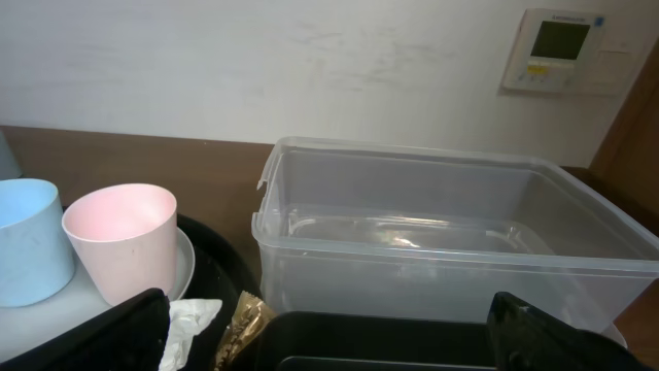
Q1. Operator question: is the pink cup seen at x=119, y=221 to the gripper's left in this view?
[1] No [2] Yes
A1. 2

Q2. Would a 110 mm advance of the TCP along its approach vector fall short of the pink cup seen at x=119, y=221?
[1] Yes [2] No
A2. 1

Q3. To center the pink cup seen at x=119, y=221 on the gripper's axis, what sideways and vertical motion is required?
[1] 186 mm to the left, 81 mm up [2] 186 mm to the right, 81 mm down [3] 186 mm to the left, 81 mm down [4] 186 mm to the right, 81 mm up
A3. 3

